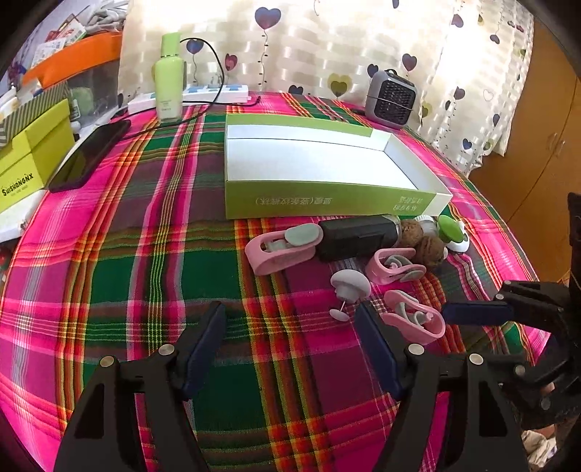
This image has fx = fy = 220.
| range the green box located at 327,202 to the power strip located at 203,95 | 356 millimetres |
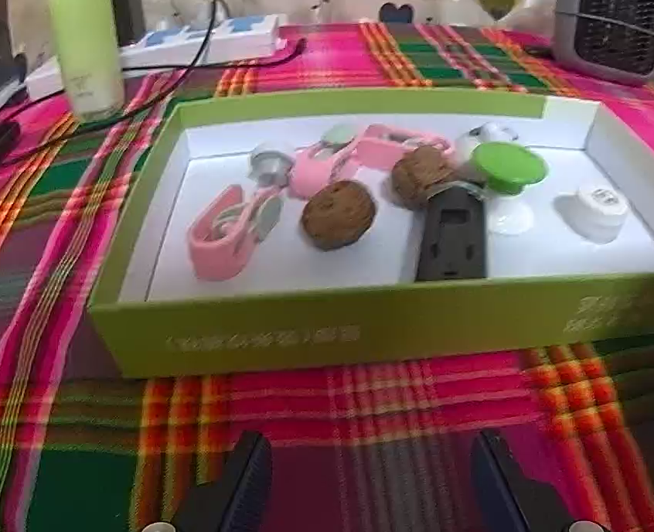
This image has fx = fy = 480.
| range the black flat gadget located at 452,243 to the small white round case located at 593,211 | 79 millimetres |
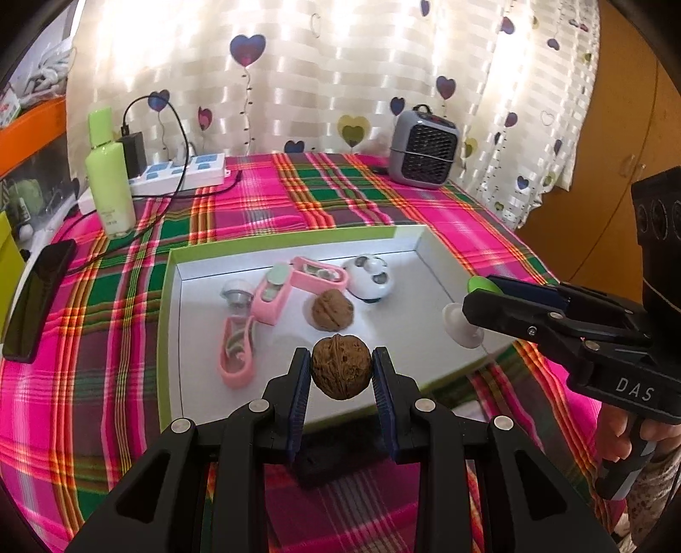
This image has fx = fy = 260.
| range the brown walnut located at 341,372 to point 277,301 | 86 millimetres |
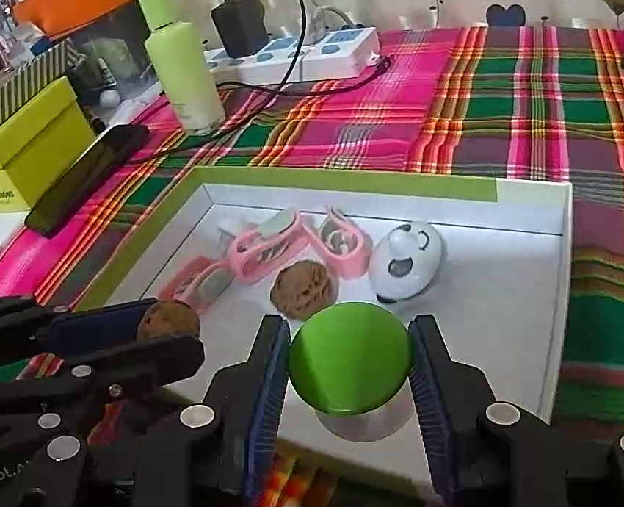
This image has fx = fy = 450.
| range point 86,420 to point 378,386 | 86 millimetres |
